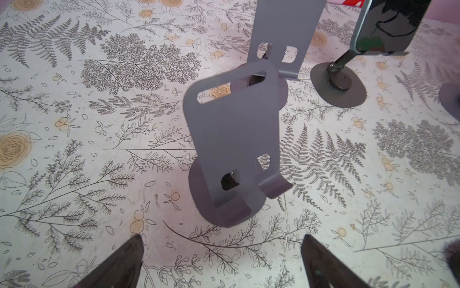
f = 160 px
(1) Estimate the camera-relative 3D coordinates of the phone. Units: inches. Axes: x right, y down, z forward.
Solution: (6.8, -5.0, 6.6)
